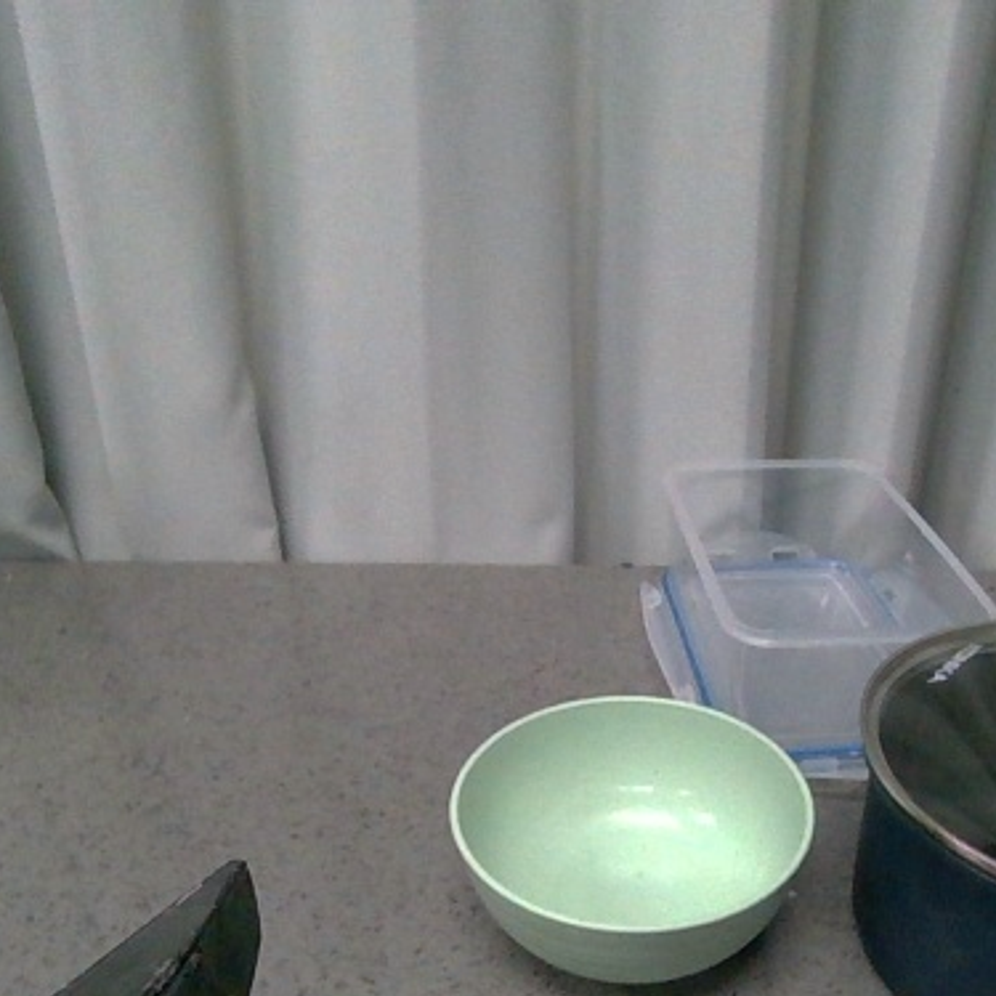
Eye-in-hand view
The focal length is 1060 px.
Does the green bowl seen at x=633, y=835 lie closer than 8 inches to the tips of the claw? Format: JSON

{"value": false}

